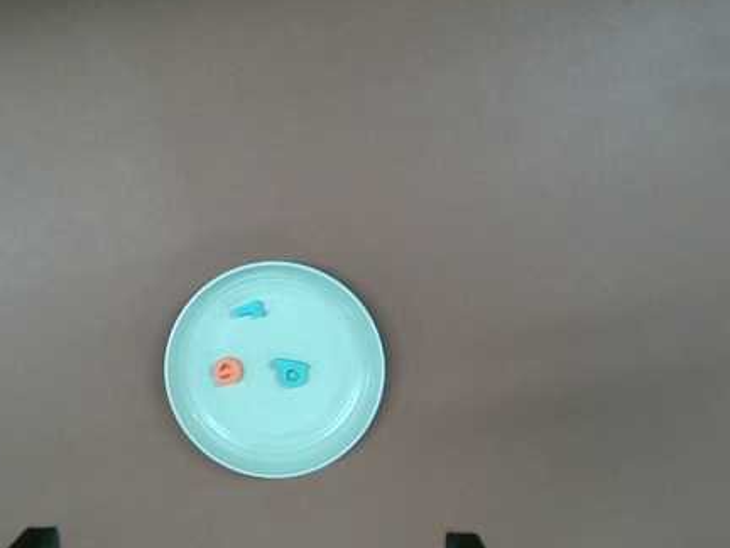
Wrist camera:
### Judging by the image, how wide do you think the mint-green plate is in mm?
200 mm

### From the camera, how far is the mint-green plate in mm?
618 mm

